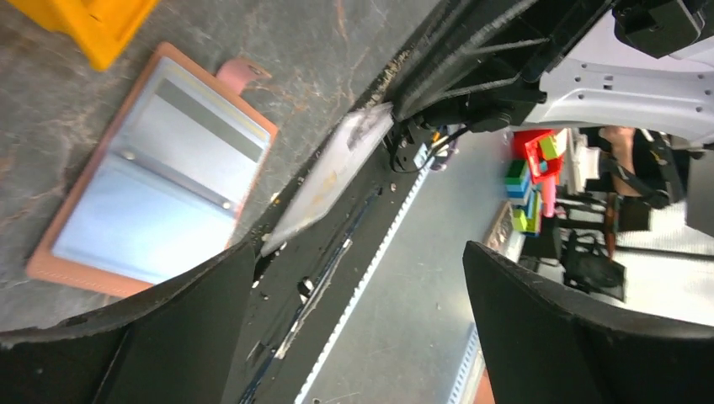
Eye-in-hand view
Order the point at (242, 220) and the point at (660, 291) by distance to the camera: which is closest? the point at (242, 220)
Assess if the point at (544, 47) is at a larger distance from the camera than the point at (601, 284). nope
Determine whether the point at (656, 167) is positioned farther from the camera than the point at (74, 82). yep
Roughly how far is the point at (74, 82) from the point at (601, 284) in the actual scene? (in inches) around 158.0 in
Depth reading at the point at (624, 262)? (in inches) around 133.7 in
Please compute the straight-line distance between the point at (544, 47) and the point at (660, 291). (in inches) around 163.4 in
